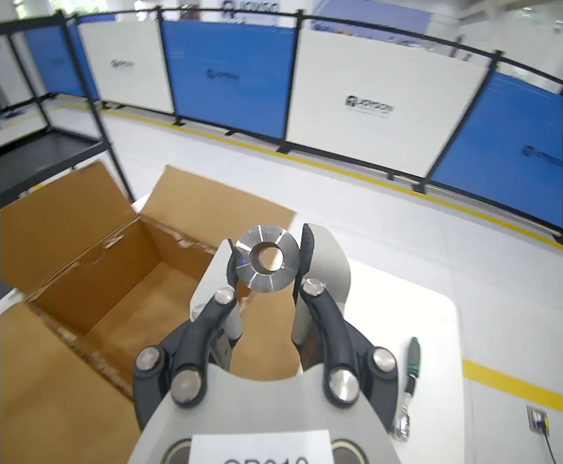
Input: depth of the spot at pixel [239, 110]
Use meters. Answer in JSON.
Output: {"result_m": 2.37}
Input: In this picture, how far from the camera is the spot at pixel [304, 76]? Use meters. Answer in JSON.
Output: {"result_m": 1.92}
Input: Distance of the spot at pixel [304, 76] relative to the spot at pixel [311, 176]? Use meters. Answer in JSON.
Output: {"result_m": 0.94}
